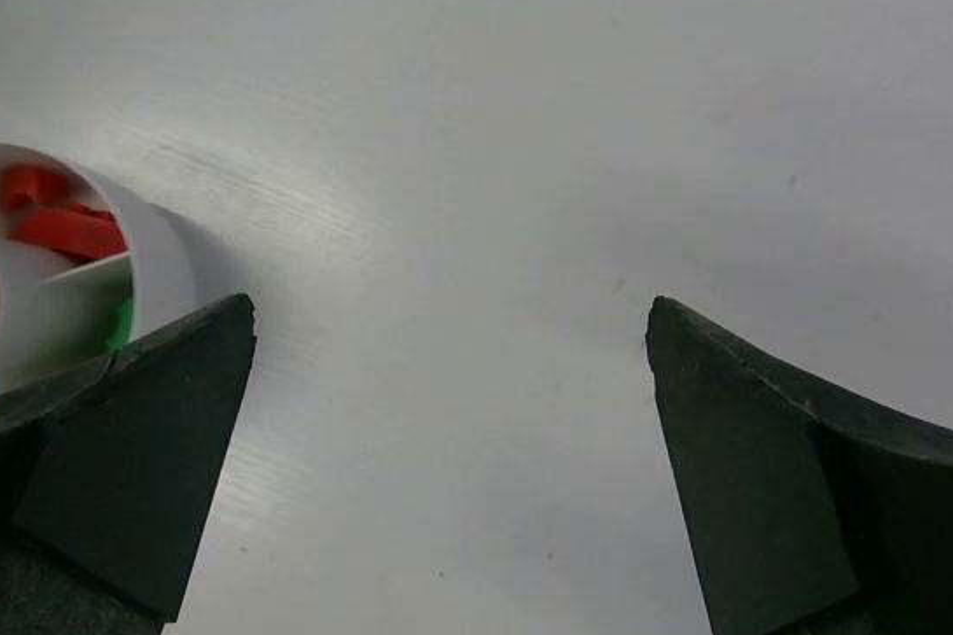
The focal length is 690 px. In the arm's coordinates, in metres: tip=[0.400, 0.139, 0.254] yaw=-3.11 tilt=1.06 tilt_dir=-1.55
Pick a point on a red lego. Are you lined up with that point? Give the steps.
Red lego: pixel (79, 231)
Spot straight below the gripper: (461, 340)
Offset right in the picture ~ -0.184 m
Offset up in the picture ~ 0.049 m
Picture right, in the arm's axes = (cos(yaw), sin(yaw)) = (cos(-3.11), sin(-3.11)) = (-1.000, -0.032)
Picture up, in the arm's axes = (-sin(yaw), cos(yaw)) = (0.032, -1.000)
Move = offset right * picture right + offset up * picture up = -0.184 * (-1.000, -0.032) + 0.049 * (0.032, -1.000) = (0.186, -0.043) m
New position = tip + move = (0.400, 0.139) + (0.186, -0.043) = (0.586, 0.096) m
Distance to move = sqrt(0.186**2 + (-0.043)**2) = 0.191 m
Lined up (within 0.02 m)? 0.191 >= 0.02, so no
